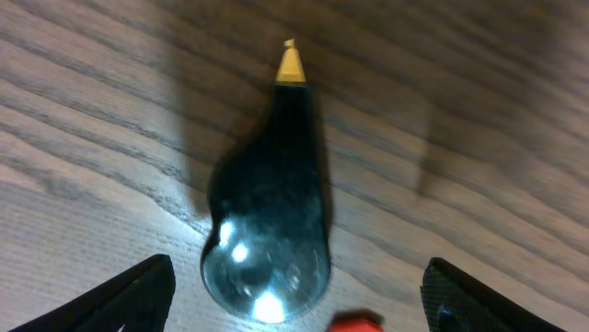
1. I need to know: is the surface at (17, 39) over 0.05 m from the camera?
Yes
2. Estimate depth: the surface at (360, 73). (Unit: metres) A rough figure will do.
0.10 m
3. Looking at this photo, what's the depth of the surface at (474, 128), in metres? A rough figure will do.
0.11 m
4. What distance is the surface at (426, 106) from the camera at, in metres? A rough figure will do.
0.10 m
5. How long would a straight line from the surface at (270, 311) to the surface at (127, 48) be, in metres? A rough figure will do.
0.10 m
